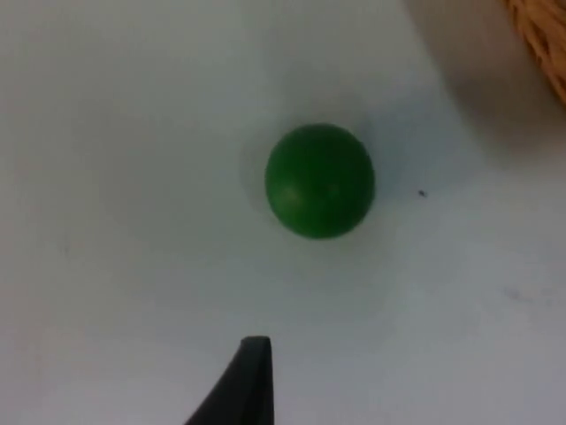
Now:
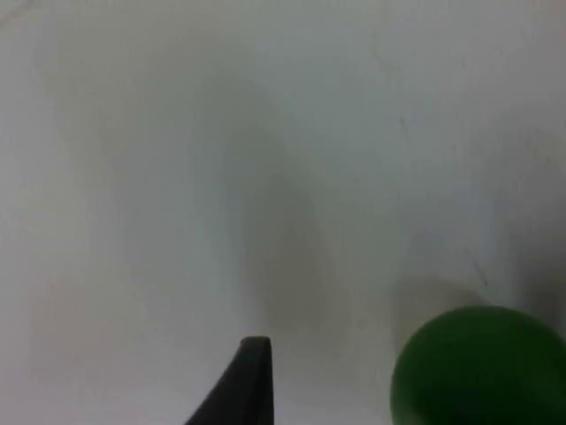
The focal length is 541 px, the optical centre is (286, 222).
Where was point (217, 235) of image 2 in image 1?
[162, 98]
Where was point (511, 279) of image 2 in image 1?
[342, 123]
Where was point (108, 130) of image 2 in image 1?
[91, 32]
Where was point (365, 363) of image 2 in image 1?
[256, 176]
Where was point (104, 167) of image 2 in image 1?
[89, 55]
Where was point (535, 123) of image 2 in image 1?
[354, 29]
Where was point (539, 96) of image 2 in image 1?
[356, 12]
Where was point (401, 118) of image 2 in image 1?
[274, 25]
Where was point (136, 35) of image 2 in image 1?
out of view
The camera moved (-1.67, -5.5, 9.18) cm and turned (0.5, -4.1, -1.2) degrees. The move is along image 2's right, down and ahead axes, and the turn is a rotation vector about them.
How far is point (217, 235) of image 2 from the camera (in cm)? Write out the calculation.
Match in image 1: (162, 98)
Lens distortion: small
Without the rotation = (162, 98) rotated by (-0.5, 4.1, 1.2) degrees = (205, 102)
Parallax in y = 102 - 235 = -133 px
Pixels from centre = 102 - 222 = -120 px
Depth = (focal length · move down - pixels from centre · move ahead) / parallax = (541 · (-5.5) - (-120) · 9.18) / (-133) = (-2975.5 - (-1101.6)) / (-133) = -1873.9 / (-133) = 14.1 cm
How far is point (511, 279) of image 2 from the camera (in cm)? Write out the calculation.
Match in image 1: (342, 123)
Lens distortion: small
Without the rotation = (342, 123) rotated by (-0.5, 4.1, 1.2) degrees = (383, 129)
Parallax in y = 129 - 279 = -150 px
Pixels from centre = 129 - 222 = -93 px
Depth = (focal length · move down - pixels from centre · move ahead) / parallax = (541 · (-5.5) - (-93) · 9.18) / (-150) = (-2975.5 - (-853.74)) / (-150) = -2121.76 / (-150) = 14.1 cm
